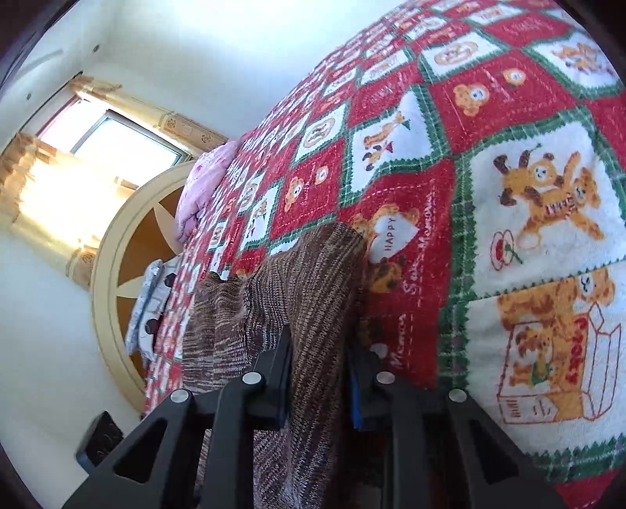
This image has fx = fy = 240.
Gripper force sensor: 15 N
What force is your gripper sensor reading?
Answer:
The gripper force sensor reads 15 N.
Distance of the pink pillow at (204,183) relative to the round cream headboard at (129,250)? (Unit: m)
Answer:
Estimated: 0.637 meters.
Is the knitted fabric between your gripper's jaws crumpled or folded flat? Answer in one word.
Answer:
Crumpled
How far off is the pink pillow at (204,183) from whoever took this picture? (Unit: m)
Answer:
Roughly 1.120 meters from the viewpoint.
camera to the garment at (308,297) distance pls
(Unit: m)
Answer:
That's 0.093 meters.
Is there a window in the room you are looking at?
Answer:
Yes, there is.
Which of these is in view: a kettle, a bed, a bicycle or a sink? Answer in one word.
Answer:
Bed
